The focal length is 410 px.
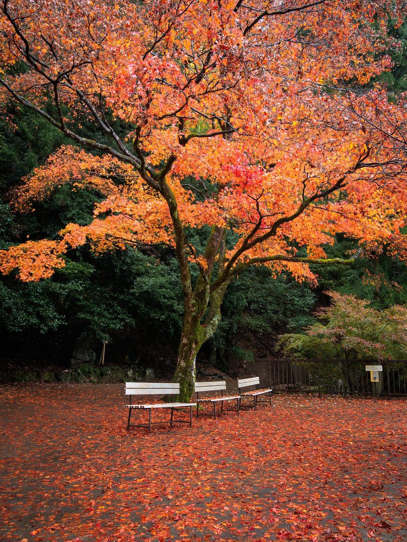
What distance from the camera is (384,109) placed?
588 centimetres

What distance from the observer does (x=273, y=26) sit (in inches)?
325

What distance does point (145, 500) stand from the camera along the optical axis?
3.82 m

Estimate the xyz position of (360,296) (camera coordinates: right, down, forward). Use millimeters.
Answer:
(6324, 1046, 16617)

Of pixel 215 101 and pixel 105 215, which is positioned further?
pixel 105 215

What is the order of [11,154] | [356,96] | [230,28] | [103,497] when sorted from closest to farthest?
1. [103,497]
2. [230,28]
3. [356,96]
4. [11,154]

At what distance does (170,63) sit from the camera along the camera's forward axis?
5.65 metres

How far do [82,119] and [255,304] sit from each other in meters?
11.8

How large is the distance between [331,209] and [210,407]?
548 cm

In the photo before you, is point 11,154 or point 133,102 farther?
point 11,154

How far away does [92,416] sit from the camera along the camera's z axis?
8704mm

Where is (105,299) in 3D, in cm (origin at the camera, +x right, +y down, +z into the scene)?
(-385, 112, 1617)

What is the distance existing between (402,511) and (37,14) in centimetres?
719

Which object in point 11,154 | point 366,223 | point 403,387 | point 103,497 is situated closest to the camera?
point 103,497

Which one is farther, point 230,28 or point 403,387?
point 403,387

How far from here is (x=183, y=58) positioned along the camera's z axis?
6.52 metres

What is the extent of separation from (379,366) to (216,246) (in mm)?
5547

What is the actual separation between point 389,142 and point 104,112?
47.4ft

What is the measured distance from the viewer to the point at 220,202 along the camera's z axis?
9.51 meters

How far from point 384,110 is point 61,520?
6.18 m

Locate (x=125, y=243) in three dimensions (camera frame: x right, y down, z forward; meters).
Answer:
(-2.16, -0.76, 11.35)

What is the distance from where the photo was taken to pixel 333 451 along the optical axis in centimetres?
575

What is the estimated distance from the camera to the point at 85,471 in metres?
4.73
